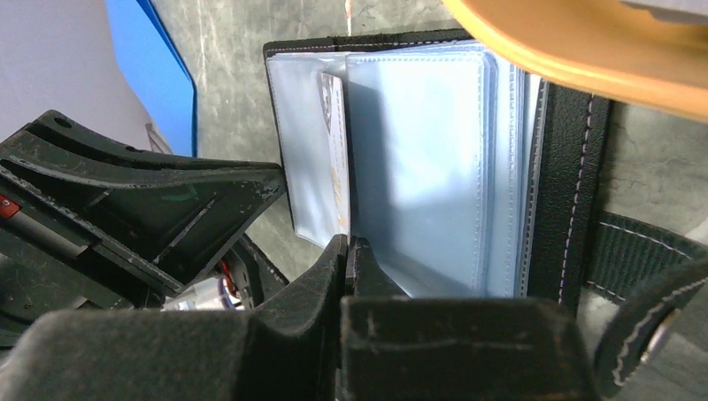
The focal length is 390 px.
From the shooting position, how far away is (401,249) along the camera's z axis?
5.97 inches

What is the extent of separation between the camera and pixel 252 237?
32.8 cm

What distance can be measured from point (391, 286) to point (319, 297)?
0.02 meters

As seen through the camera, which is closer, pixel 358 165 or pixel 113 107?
pixel 358 165

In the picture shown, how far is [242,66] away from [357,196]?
0.13 metres

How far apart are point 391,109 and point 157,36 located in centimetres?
31.5

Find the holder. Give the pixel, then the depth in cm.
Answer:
(573, 185), 9.0 cm

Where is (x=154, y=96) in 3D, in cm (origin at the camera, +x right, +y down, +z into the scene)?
(-22.4, -11.6, 43.6)

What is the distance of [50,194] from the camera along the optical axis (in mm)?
167

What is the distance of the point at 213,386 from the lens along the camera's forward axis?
0.03 meters

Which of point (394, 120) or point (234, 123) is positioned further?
point (234, 123)

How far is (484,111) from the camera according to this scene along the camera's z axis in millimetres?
104

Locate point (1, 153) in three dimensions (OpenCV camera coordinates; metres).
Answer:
(-0.138, -0.018, 0.154)

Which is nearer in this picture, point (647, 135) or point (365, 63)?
point (647, 135)

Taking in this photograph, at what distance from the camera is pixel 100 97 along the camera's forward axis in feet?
1.79

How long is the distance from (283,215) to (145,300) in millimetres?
93

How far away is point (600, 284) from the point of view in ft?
0.30

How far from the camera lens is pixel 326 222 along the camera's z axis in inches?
7.43
